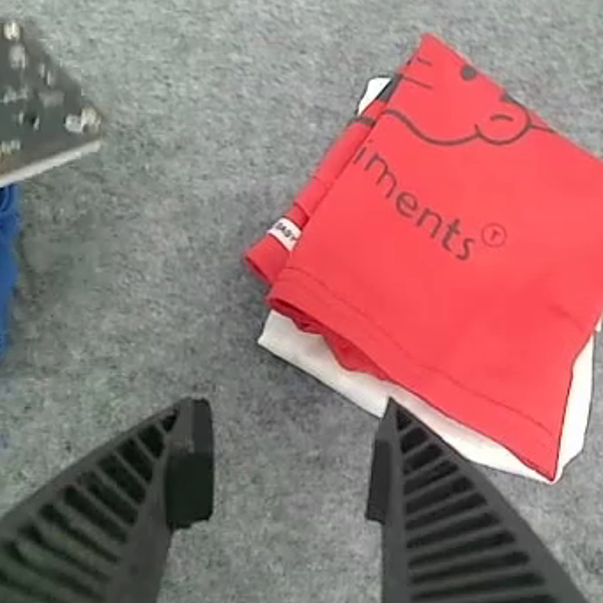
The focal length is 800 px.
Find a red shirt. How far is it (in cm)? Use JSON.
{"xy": [464, 248], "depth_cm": 37.0}
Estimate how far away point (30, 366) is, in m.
0.319
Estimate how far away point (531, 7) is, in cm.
48.8
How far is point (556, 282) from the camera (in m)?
0.371
